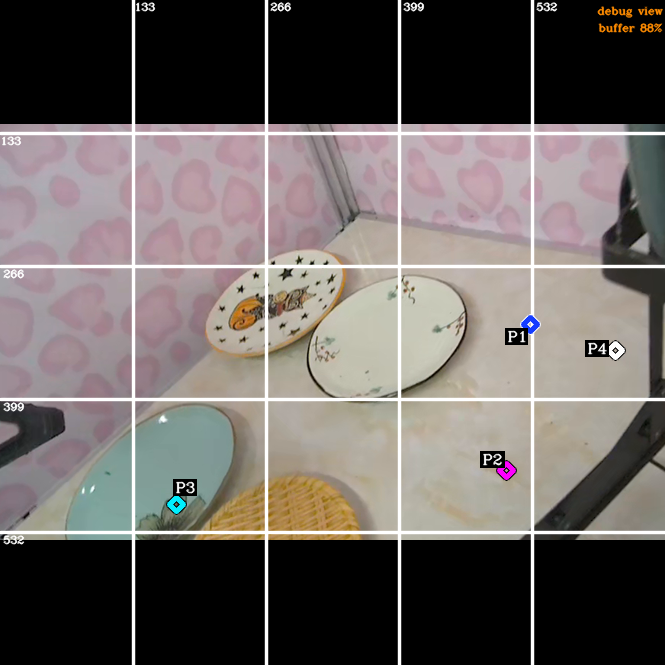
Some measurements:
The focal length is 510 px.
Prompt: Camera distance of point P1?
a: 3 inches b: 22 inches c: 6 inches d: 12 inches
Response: b

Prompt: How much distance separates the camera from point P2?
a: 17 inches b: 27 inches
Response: a

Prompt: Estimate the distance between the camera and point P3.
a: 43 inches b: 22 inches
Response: b

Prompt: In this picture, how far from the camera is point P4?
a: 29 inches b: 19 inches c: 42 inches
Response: b

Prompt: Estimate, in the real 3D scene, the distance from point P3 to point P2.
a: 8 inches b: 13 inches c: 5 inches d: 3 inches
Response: b

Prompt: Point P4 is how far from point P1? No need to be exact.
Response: 4 inches

